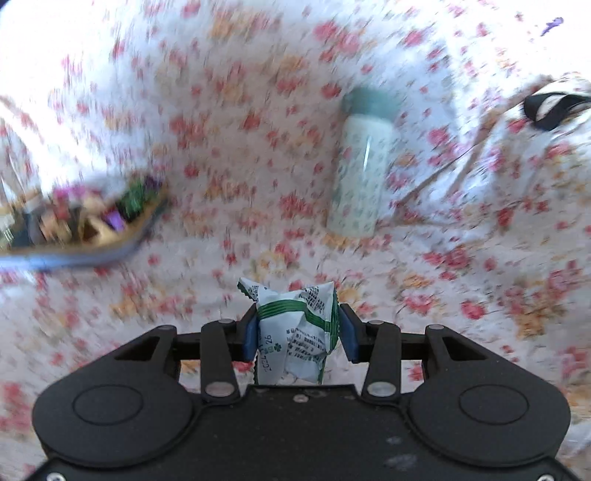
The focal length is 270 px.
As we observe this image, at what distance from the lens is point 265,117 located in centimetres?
33.9

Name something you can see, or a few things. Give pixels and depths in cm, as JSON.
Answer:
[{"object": "green-striped packet", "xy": [296, 333], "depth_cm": 10.9}]

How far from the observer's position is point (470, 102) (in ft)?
0.829

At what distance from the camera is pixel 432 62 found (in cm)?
24.5

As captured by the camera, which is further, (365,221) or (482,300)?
(365,221)

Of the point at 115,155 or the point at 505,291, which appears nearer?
the point at 505,291

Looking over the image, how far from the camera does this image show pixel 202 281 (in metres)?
0.241

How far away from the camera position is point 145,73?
25.7cm

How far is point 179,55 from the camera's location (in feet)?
0.811

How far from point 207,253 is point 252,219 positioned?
0.092m

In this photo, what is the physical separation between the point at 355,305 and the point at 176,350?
0.576ft

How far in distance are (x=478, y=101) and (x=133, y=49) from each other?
1.423ft

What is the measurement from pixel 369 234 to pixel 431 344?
261mm

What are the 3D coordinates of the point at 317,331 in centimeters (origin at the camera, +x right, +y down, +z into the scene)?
(0.6, 3.7, 11.2)

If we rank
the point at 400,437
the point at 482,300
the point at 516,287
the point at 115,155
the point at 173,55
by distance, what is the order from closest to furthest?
1. the point at 400,437
2. the point at 516,287
3. the point at 482,300
4. the point at 173,55
5. the point at 115,155

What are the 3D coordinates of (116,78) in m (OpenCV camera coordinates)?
(-0.247, -0.217, 0.253)

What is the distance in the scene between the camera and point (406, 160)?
1.105 feet

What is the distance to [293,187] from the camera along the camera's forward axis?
402 millimetres
